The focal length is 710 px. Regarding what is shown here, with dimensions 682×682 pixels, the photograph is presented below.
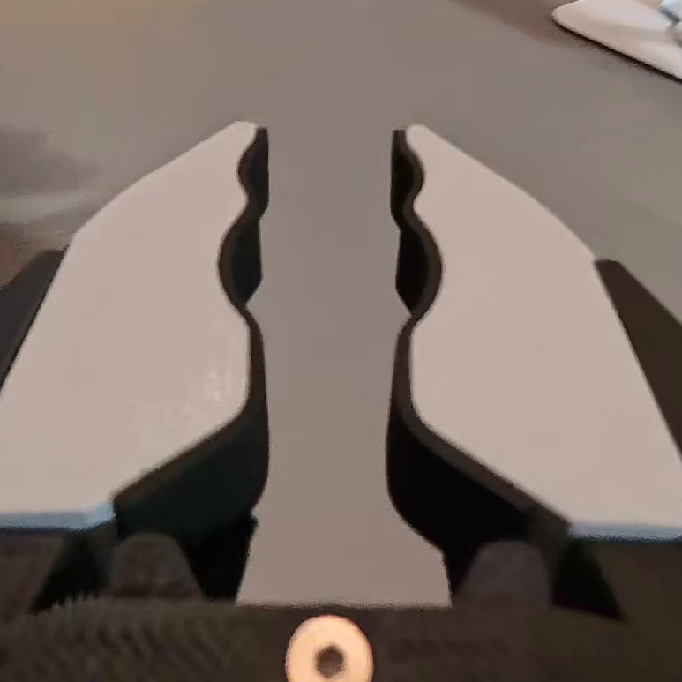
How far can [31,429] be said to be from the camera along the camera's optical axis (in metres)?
0.075

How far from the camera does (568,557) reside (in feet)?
0.230

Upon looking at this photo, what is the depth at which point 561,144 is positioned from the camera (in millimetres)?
372

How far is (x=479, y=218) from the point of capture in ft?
0.333

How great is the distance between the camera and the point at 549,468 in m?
0.074

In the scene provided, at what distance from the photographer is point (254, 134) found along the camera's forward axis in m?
0.116

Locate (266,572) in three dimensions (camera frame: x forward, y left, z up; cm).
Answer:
(20.9, 2.0, -5.7)

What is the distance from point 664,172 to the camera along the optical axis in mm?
366

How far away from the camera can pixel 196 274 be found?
0.092m

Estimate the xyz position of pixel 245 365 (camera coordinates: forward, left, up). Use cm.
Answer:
(8.2, 1.1, -0.2)

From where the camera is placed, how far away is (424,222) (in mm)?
101
